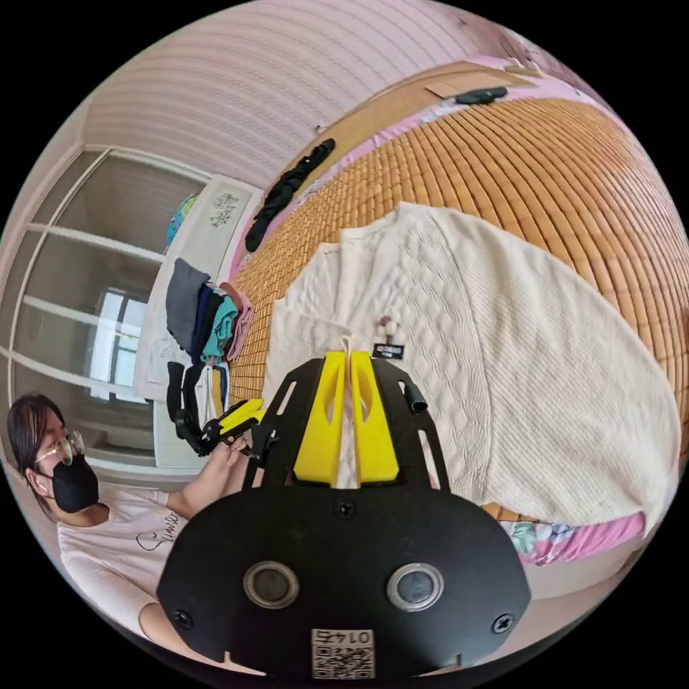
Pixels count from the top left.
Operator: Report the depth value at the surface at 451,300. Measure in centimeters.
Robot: 20.8 cm.
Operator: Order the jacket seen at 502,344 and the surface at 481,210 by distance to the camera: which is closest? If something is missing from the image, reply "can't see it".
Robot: The jacket seen at 502,344.
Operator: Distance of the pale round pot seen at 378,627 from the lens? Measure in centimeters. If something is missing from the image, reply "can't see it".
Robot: can't see it
